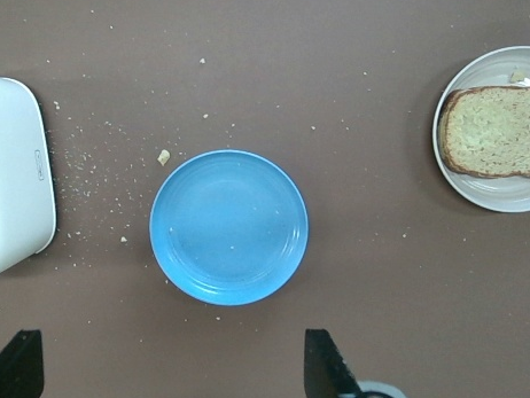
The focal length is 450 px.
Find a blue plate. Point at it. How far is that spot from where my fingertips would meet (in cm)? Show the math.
Where the fingertips would meet: pixel (175, 339), depth ≈ 16.4 cm
Blue plate: pixel (228, 226), depth ≈ 57.3 cm
Ahead = object depth - fingertip depth = 57.3 - 16.4 = 40.9 cm
Right of the fingertips ≈ 4.3 cm
Down from the fingertips ≈ 0.9 cm
Total distance = √(ahead² + right² + down²) = √(40.9² + 4.3² + 0.9²) = 41.1 cm
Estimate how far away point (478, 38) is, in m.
0.539
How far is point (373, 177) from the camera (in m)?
0.561
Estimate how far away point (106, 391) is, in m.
0.610
